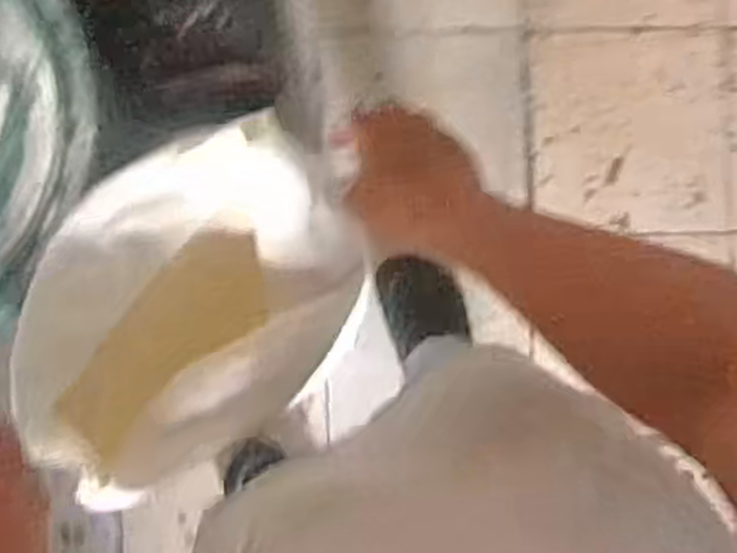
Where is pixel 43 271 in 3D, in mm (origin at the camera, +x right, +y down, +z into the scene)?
(-275, -4, 811)

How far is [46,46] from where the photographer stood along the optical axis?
848 mm

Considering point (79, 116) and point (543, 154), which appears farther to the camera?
point (543, 154)

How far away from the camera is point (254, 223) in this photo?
826 mm

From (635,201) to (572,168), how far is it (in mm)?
110

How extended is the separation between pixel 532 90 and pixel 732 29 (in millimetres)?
326

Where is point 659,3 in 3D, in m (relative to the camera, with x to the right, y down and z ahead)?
(0.440, -0.413, 1.439)

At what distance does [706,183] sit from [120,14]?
0.888m

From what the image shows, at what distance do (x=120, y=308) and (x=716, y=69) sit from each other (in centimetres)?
102.5

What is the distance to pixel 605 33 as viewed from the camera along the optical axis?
1437mm

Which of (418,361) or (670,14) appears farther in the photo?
(670,14)

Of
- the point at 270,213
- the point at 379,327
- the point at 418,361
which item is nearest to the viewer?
the point at 270,213

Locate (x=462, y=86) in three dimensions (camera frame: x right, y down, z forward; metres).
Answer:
(0.141, -0.286, 1.433)

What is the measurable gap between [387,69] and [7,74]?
27.28 inches

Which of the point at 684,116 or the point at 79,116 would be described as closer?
the point at 79,116

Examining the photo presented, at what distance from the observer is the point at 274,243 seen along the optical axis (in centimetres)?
83.1

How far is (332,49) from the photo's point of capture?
1.433 metres

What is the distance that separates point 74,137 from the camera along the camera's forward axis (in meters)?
0.848

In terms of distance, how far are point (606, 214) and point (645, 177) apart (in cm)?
8.1

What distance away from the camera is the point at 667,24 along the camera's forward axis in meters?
1.441

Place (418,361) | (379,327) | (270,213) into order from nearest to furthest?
(270,213) < (418,361) < (379,327)

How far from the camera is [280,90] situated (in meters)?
1.322

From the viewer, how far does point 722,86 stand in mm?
1455
